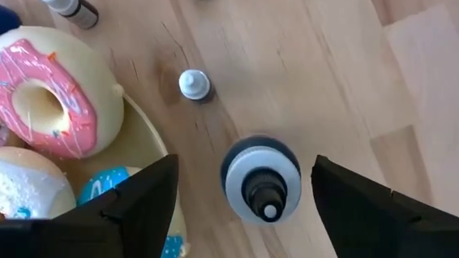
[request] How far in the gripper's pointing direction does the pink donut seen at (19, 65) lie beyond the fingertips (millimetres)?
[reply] 43 millimetres.
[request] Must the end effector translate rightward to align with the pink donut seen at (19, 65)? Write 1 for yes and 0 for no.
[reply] 0
